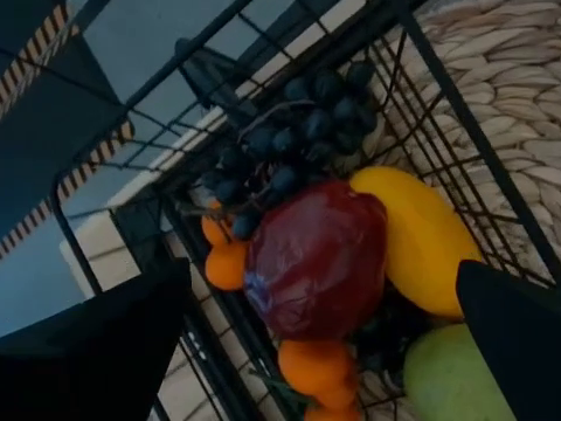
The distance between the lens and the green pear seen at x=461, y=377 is 18 centimetres.
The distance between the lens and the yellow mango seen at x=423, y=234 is 21 centimetres.
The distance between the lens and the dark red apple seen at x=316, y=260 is 18 centimetres.
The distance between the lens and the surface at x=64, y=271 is 165 centimetres.
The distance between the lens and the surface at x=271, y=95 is 29 centimetres.
